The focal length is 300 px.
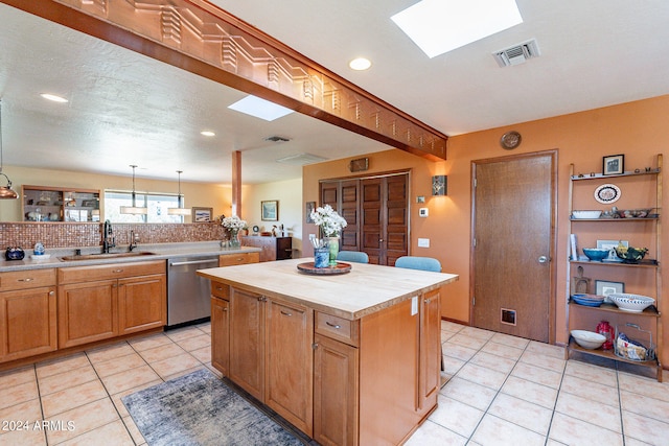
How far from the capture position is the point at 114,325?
122 inches

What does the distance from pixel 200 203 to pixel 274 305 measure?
319 inches

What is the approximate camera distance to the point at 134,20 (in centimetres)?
135

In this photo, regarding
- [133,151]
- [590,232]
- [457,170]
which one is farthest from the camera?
[133,151]

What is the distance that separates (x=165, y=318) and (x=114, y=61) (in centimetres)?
266

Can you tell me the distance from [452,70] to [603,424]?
2611 mm

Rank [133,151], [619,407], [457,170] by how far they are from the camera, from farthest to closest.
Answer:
[133,151] → [457,170] → [619,407]

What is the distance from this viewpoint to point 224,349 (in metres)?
2.31

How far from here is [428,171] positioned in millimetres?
4148

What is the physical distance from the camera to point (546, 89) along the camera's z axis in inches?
100

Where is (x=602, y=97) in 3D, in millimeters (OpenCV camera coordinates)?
(2439, -1141, 2703)

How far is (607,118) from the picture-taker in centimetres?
289

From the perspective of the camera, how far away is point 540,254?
326 cm

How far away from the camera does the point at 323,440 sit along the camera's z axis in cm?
156

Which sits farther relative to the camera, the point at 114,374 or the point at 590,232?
the point at 590,232

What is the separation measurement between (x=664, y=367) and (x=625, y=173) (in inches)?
68.8

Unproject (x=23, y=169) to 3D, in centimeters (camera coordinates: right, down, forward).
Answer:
(-663, -114, 634)

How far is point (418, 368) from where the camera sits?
6.04 feet

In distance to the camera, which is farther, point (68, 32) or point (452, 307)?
point (452, 307)

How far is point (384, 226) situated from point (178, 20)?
3.68m

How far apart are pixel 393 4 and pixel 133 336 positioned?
3.94 m

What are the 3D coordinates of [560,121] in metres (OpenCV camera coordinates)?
(2.39, -1.07, 3.14)

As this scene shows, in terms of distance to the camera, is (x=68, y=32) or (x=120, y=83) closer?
(x=68, y=32)
